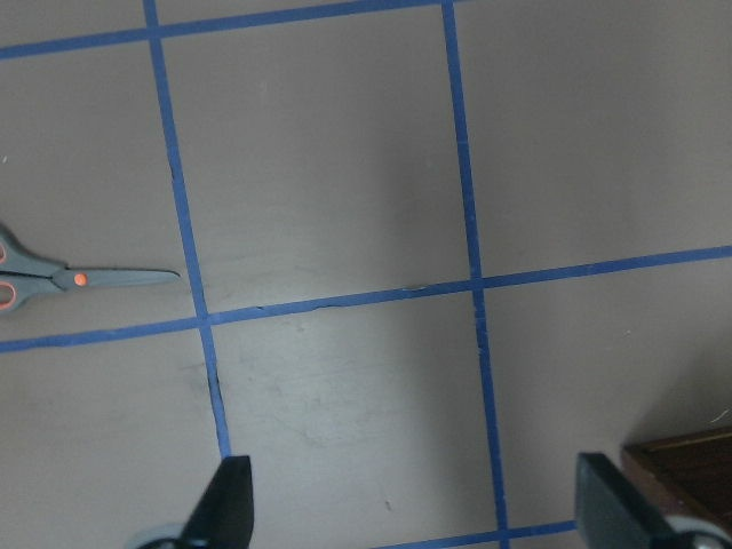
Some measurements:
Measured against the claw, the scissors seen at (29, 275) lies left.
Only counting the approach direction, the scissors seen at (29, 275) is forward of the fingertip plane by 30 centimeters.
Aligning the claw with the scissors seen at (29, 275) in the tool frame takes 30 centimeters left and 3 centimeters up.
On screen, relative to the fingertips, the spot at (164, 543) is lower.
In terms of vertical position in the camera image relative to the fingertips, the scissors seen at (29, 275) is further up.
